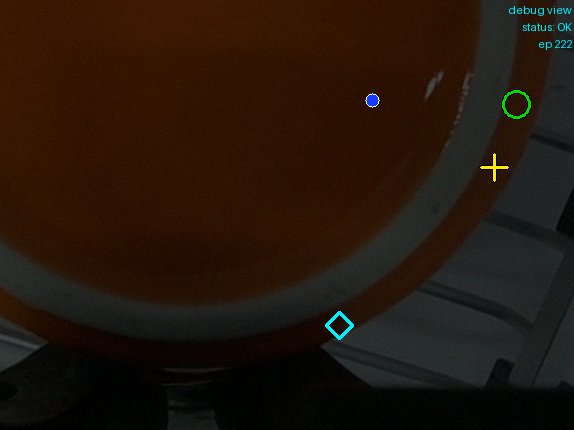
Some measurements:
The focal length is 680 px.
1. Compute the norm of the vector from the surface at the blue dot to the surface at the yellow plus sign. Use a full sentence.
The straight-line distance between the surface at the blue dot and the surface at the yellow plus sign is 0.6 inches.
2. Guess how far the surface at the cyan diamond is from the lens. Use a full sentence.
The surface at the cyan diamond lies at roughly 3.2 inches from the camera.
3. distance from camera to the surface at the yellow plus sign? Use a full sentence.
The surface at the yellow plus sign has a depth from the camera of 3.1 inches.
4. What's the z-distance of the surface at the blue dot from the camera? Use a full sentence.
The depth of the surface at the blue dot is 3.2 inches.
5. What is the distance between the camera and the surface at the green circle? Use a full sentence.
The z-distance from the camera to the surface at the green circle is 3.1 inches.
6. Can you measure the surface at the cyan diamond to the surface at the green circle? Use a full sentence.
The segment joining the surface at the cyan diamond and the surface at the green circle has a length of 1.3 inches.
